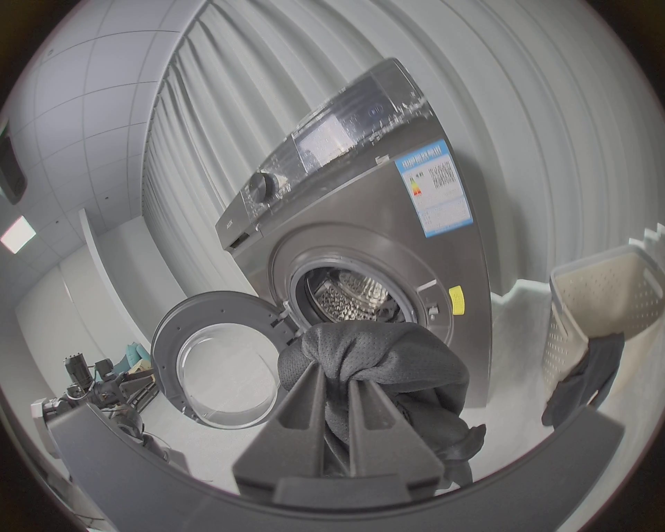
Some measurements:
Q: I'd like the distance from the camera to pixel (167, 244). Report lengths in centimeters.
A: 240.1
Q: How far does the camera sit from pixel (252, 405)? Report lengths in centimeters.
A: 45.0
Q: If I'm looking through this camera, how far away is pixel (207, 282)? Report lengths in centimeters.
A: 207.7
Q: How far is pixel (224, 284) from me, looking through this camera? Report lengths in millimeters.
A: 1831
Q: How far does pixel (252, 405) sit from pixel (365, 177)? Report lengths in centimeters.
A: 67.5
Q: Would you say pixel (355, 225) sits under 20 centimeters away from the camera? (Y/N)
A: N
